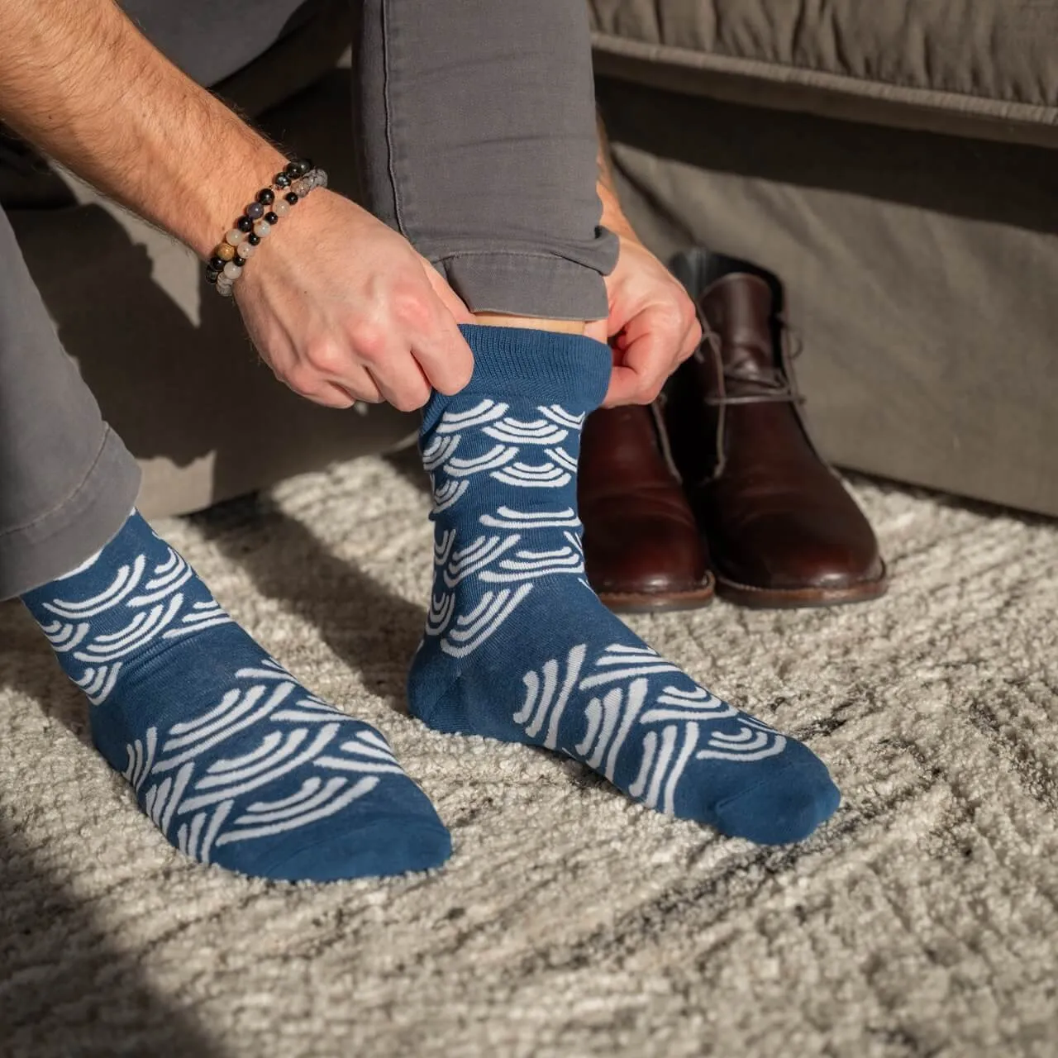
What's the distance from my viewpoint to the brown leather boot at x=760, y=456, in cm? -> 135.7 centimetres
What's the distance from my viewpoint to the sock cuff at x=531, y=369, in cm? -> 111.8 centimetres
What's the distance from my viewpoint to the beaded bracelet at x=260, y=222, in cm? -> 105.5 centimetres
What's the distance from my viewpoint to the rolled pant cuff at x=526, y=284, in cm? -> 111.2 centimetres
